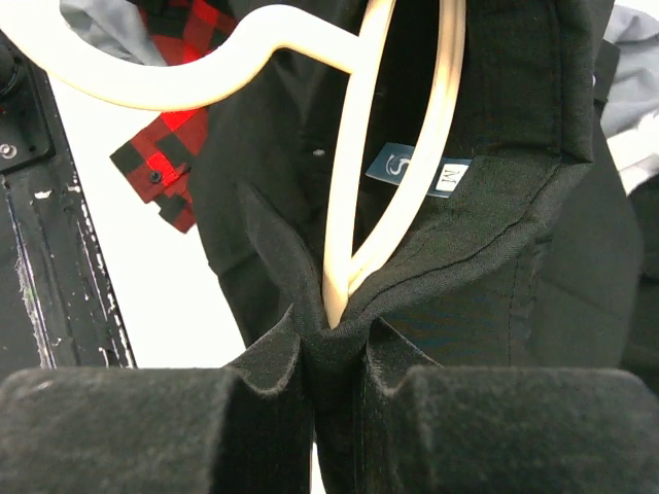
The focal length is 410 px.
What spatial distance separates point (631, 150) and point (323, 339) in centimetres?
38.5

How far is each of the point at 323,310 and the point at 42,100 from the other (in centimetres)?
43.1

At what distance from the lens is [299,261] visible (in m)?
0.112

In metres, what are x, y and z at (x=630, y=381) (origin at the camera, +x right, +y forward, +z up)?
(0.025, 0.034, -0.011)

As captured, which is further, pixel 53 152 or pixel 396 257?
pixel 53 152

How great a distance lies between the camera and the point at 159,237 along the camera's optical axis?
14.09 inches

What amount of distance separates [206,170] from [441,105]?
8.26 inches

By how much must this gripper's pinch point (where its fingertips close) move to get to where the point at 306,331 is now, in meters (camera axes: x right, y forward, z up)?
(-0.006, -0.051, -0.004)

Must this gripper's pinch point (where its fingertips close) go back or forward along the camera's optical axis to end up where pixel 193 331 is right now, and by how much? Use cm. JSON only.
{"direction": "forward", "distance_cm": 19.0}

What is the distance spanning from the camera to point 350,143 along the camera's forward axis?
11.2 centimetres

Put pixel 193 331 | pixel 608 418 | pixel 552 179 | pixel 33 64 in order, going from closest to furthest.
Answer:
pixel 608 418, pixel 552 179, pixel 193 331, pixel 33 64

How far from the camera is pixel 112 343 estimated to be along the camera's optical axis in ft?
1.103

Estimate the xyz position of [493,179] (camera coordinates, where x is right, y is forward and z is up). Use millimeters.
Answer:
(48, 124, 22)

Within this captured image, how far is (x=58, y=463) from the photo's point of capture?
0.099 ft

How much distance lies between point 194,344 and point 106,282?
0.315ft

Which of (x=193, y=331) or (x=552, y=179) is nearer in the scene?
(x=552, y=179)

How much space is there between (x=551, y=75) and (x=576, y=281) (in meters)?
0.276

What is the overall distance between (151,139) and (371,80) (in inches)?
12.75

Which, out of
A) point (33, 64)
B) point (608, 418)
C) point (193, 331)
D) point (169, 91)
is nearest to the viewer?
point (608, 418)

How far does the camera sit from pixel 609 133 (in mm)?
353

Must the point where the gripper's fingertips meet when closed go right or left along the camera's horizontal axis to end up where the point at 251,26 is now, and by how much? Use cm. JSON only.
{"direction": "left", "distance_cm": 2.0}

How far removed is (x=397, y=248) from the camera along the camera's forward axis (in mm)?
122

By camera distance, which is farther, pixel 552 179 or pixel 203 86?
pixel 552 179

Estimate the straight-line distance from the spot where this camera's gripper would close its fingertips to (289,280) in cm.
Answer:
4.0

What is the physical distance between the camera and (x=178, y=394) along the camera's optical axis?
33mm

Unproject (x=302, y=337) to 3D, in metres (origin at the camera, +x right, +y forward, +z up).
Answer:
(-0.008, 0.096, -0.020)

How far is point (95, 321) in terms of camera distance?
13.39 inches
